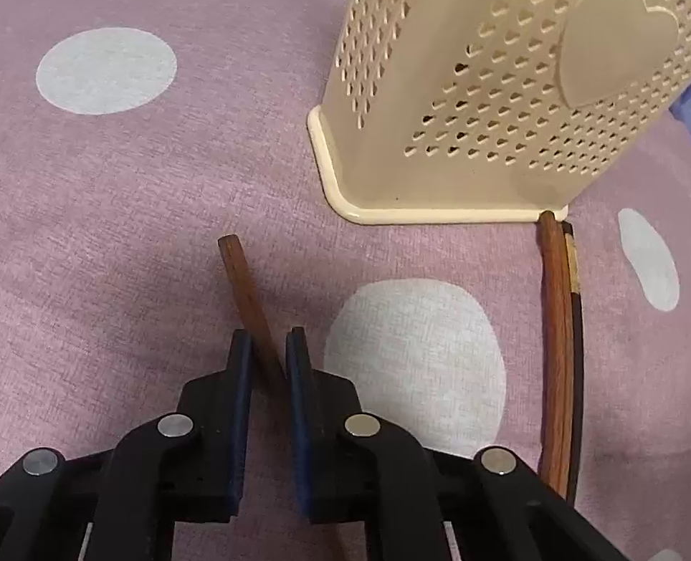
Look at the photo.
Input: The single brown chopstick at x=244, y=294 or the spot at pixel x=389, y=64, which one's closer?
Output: spot at pixel x=389, y=64
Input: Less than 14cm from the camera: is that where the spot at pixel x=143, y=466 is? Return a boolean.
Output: True
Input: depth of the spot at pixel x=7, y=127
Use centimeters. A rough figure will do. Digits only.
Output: 13
